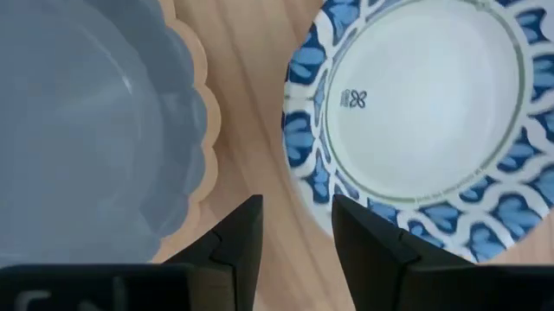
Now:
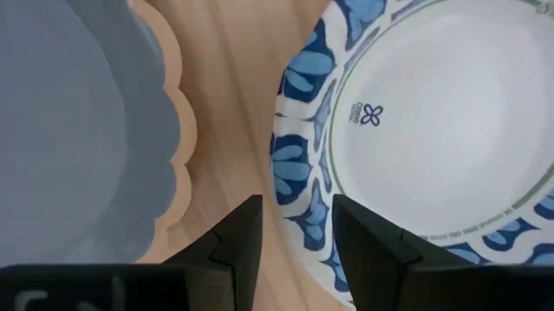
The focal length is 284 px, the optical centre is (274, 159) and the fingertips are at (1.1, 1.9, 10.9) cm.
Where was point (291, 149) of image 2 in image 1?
[298, 122]
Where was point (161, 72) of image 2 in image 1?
[190, 74]
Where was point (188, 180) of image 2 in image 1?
[215, 159]
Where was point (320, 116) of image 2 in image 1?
[318, 98]
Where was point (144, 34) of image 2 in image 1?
[176, 46]
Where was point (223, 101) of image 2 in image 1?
[238, 96]
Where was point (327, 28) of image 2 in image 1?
[318, 28]
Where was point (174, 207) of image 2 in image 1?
[204, 182]
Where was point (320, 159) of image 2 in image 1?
[320, 135]
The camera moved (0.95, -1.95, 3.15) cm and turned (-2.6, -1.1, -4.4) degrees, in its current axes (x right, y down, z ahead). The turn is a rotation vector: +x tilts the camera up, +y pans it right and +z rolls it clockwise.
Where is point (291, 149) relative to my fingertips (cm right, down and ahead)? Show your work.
Match in image 1: (298, 122)
Lens distortion: small
Corrected for the turn = (298, 122) rotated by (2.6, 1.1, 4.4) degrees = (307, 111)
Disparity in y = 111 − 149 = -38 px
Pixels from centre = 111 − 159 = -48 px
Depth = (focal length × move down − pixels from centre × move ahead) ÷ disparity = (284 × (-1.95) − (-48) × 3.15) ÷ (-38) = (-553.8 − (-151.2)) ÷ (-38) = -402.6 ÷ (-38) = 10.6 cm
Right of the camera = (x − centre x) × depth ÷ focal length = (291 − 274) × 10.6 ÷ 284 = 0.6 cm
Down from the camera = (y − centre y) × depth ÷ focal length = (149 − 159) × 10.6 ÷ 284 = -0.4 cm
From the fingertips = (right, down, depth) − fingertips = (0.6, -0.4, 10.6) − (1.1, 1.9, 10.9) = (-0.5, -2.3, -0.3) cm
Between the fingers? no
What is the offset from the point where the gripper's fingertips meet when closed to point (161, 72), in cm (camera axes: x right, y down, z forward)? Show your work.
Match in image 1: (190, 74)
Lens distortion: small
Corrected for the turn = (190, 74) rotated by (2.6, 1.1, 4.4) degrees = (202, 54)
Disparity in x = 202 − 161 = 41 px
Pixels from centre = 202 − 274 = -72 px
Depth = (focal length × move right − pixels from centre × move ahead) ÷ disparity = (284 × 0.95 − (-72) × 3.15) ÷ 41 = (269.8 − (-226.8)) ÷ 41 = 496.6 ÷ 41 = 12.1 cm
Right of the camera = (x − centre x) × depth ÷ focal length = (161 − 274) × 12.1 ÷ 284 = -4.8 cm
Down from the camera = (y − centre y) × depth ÷ focal length = (72 − 159) × 12.1 ÷ 284 = -3.7 cm
From the fingertips = (right, down, depth) − fingertips = (-4.8, -3.7, 12.1) − (1.1, 1.9, 10.9) = (-5.9, -5.6, 1.2) cm
Between the fingers? no
